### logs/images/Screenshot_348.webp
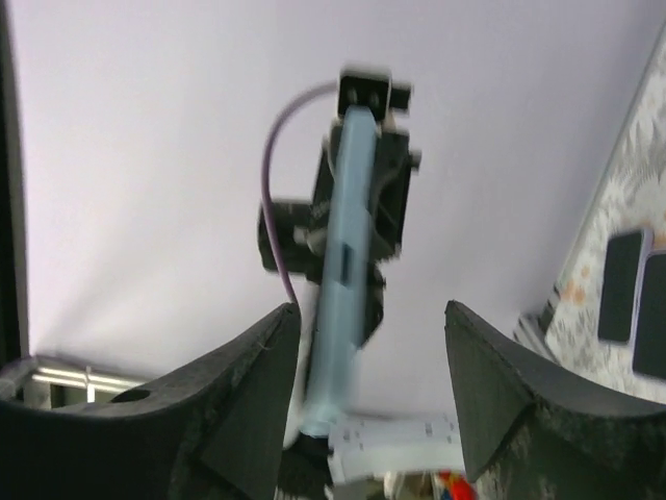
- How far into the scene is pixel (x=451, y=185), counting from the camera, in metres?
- 0.752 metres
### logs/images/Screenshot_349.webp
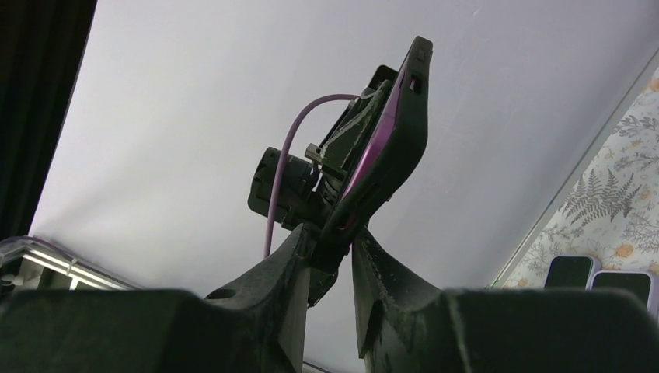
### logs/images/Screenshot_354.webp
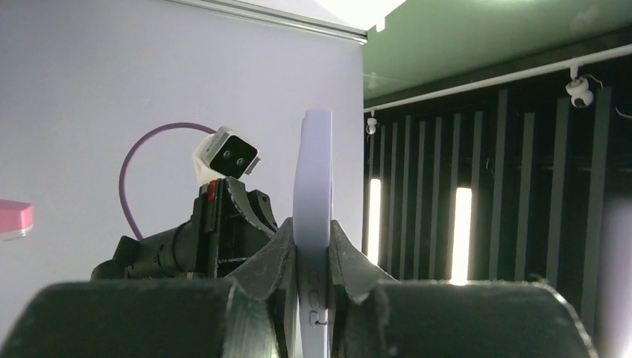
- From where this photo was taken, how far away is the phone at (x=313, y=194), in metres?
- 0.110 metres
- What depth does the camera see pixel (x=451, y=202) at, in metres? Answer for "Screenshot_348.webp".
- 0.764 metres
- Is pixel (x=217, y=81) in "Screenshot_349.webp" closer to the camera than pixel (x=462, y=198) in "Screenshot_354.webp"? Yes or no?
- Yes
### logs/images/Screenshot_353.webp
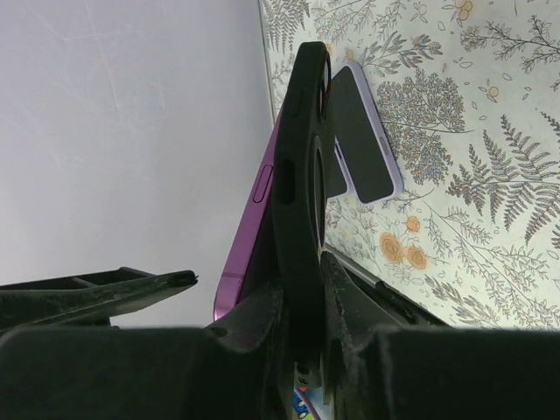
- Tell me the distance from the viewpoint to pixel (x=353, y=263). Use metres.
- 0.527 metres
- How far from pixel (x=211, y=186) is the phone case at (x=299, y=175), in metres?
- 0.606 metres
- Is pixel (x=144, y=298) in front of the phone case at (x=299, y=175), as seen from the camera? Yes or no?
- No
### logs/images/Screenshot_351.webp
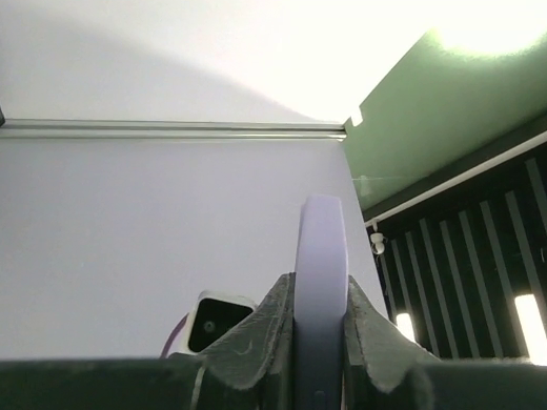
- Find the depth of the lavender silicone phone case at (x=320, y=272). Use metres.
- 0.115 metres
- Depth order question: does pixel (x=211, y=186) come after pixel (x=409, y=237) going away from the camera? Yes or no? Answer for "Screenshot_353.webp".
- Yes
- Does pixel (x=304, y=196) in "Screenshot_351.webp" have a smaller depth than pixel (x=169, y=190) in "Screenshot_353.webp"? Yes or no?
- No
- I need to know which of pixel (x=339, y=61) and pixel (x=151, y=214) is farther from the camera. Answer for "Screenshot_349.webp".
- Pixel (x=151, y=214)
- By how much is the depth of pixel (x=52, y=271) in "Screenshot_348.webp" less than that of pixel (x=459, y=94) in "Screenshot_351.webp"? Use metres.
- 0.928 metres
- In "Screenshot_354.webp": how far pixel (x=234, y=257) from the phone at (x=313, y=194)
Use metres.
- 0.177 metres
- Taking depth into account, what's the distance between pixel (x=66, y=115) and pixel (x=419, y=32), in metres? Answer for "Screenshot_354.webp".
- 1.467 metres
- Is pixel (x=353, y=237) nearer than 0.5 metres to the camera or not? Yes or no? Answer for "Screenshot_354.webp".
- No
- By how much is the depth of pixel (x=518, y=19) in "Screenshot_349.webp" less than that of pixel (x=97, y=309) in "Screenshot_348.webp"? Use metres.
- 0.289 metres
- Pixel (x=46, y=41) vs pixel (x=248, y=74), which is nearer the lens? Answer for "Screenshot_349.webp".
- Pixel (x=248, y=74)
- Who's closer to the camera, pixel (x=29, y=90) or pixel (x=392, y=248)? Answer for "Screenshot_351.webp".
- Pixel (x=29, y=90)
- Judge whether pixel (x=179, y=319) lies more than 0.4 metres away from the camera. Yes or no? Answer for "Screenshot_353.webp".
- Yes
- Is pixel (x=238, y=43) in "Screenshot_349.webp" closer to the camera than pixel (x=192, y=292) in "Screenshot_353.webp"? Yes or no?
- Yes
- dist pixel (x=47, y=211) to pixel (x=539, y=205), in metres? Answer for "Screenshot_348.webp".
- 0.856 metres
